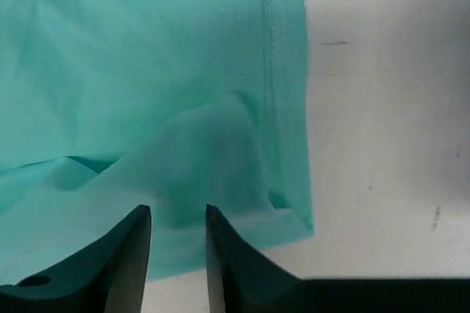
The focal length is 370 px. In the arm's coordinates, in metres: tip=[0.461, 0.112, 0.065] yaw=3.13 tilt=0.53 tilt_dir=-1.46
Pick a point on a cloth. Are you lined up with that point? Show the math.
Cloth: pixel (77, 82)
Spot straight below the gripper: (186, 178)
Offset right in the picture ≈ -0.054 m
Offset up in the picture ≈ 0.046 m
Picture right, in the arm's axes = (cos(yaw), sin(yaw)) = (cos(3.13), sin(3.13)) = (-1.000, 0.012)
Picture up, in the arm's axes = (-sin(yaw), cos(yaw)) = (-0.012, -1.000)
Move = offset right × picture right + offset up × picture up = -0.054 × (-1.000, 0.012) + 0.046 × (-0.012, -1.000) = (0.053, -0.047) m
Goal = tip + move = (0.461, 0.112) + (0.053, -0.047) = (0.514, 0.065) m
Distance to move = √(0.053² + (-0.047)²) = 0.071 m
Lined up (within 0.02 m)? 0.071 ≥ 0.02, so no
